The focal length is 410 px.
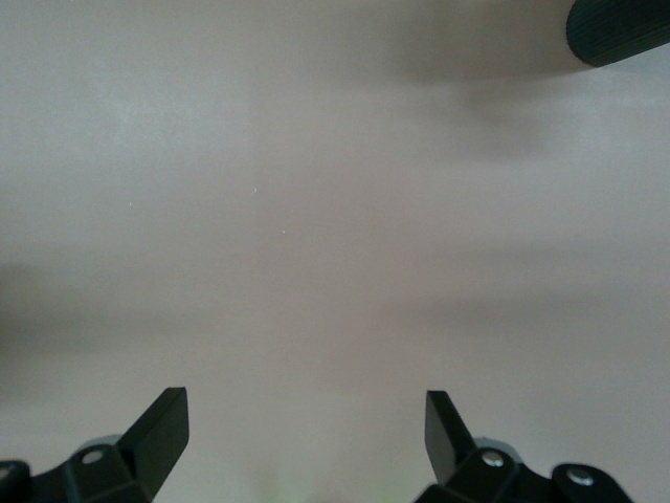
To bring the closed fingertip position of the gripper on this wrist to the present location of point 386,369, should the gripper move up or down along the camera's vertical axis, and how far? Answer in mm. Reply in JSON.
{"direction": "down", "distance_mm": 114}

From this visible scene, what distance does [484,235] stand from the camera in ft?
1.84

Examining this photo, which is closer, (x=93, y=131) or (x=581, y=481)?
(x=581, y=481)

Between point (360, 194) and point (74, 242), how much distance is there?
40.5 centimetres

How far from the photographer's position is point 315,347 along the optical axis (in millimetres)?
598

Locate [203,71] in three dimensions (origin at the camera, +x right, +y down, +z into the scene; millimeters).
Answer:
(-171, -232, 514)

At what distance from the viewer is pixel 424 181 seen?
0.55 m

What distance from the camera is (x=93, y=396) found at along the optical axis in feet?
2.02

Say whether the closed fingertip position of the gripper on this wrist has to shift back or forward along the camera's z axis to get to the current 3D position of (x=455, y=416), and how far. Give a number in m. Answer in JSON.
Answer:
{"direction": "back", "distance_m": 0.039}

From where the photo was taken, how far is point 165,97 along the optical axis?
0.52 m

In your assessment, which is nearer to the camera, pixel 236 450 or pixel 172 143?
pixel 172 143

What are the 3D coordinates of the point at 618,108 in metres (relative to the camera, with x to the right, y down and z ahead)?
(0.367, -0.189, 0.525)

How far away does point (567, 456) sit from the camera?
63.9 centimetres

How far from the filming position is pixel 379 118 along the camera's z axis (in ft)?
1.73

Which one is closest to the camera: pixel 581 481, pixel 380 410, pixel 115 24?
pixel 581 481

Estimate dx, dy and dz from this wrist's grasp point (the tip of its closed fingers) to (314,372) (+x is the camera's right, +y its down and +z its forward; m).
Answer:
(-0.024, 0.119, 0.444)

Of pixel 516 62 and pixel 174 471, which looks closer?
pixel 516 62

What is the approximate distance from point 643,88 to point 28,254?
861mm

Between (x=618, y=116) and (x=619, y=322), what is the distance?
0.955ft

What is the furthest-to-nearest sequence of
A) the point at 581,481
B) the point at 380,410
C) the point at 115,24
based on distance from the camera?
the point at 380,410 > the point at 115,24 > the point at 581,481

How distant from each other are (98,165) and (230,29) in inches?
9.82

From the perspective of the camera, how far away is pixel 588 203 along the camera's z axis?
21.74 inches

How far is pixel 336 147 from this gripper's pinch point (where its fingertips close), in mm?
422

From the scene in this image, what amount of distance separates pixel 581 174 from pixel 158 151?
22.38 inches

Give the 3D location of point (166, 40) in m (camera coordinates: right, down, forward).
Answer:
(-0.215, -0.268, 0.506)

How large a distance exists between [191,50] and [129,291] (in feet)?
1.11

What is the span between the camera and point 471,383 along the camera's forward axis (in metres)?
0.61
